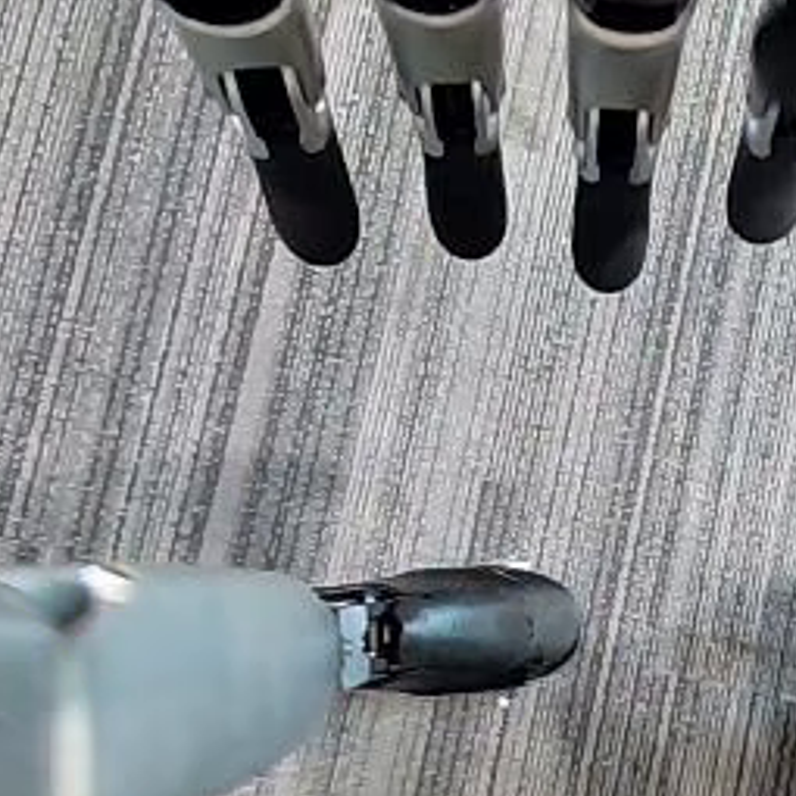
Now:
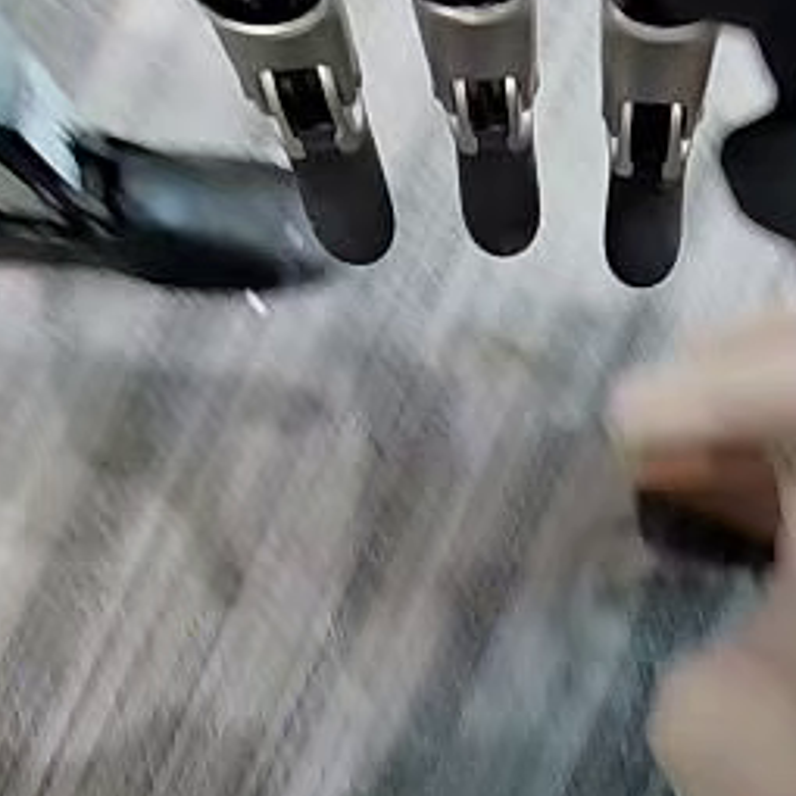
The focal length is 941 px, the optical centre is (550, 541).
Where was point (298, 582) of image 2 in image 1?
out of view
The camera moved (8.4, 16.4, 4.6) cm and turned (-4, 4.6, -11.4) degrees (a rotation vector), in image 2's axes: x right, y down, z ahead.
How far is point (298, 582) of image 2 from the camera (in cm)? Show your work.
Same point in image 1: out of view, so can't triangulate
Depth ≈ 54.7 cm
